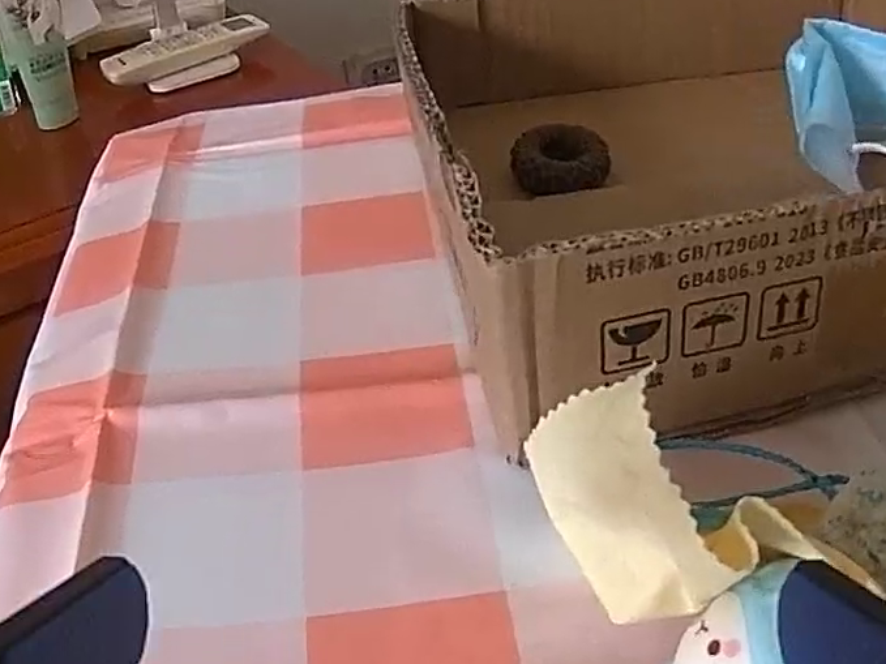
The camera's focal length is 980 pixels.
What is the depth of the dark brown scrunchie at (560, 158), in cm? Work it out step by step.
Physical size ≈ 4.2 cm
Opposite edges: (509, 164), (610, 153)
Apparent size = √((610 − 509)² + (164 − 153)²) = 102 px
Distance = focal length × physical size ÷ apparent size = 980 × 4.2 ÷ 102 = 40.4 cm
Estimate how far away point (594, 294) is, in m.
0.256
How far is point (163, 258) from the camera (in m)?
0.405
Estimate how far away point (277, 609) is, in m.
0.260
